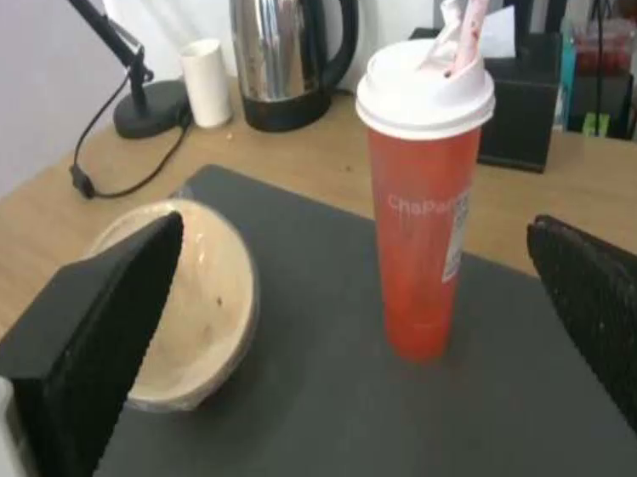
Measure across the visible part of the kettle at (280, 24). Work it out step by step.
Actual size ≈ 19.2 cm
Endpoints: (231, 27), (357, 20)
Size in pixels = √((357 - 231)² + (27 - 20)²) = 126 px
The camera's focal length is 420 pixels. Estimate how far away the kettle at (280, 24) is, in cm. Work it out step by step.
Depth = focal length · actual size / size in pixels = 420 · 19.2 / 126 = 64.0 cm
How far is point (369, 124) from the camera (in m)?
0.265
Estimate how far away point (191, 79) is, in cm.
67.1
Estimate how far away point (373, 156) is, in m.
0.283
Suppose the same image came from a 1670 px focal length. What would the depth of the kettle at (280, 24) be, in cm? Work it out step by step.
Depth = focal length · actual size / size in pixels = 1670 · 19.2 / 126 = 254.5 cm
